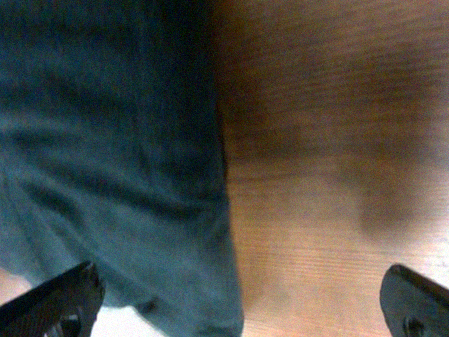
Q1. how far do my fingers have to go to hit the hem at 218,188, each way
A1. Travel 1.0 cm to the left, 0.8 cm up and 4.4 cm forward.

